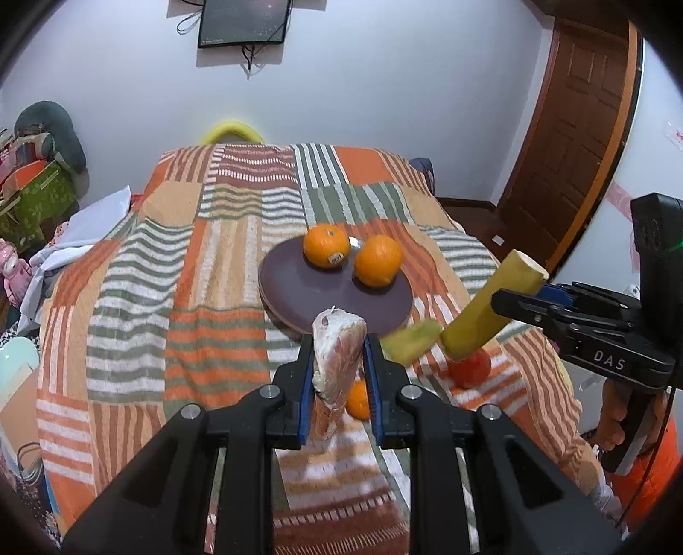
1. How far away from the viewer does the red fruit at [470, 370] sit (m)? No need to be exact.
Depth: 0.25 meters.
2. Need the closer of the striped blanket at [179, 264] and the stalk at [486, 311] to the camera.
The nearer one is the stalk.
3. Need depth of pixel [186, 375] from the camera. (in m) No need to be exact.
It's about 0.20 meters away.
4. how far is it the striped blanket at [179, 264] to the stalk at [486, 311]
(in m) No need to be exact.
That's roughly 0.35 meters.
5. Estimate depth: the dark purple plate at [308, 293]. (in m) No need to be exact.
It's roughly 0.31 meters from the lens.
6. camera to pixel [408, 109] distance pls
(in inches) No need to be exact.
Close to 50 inches.
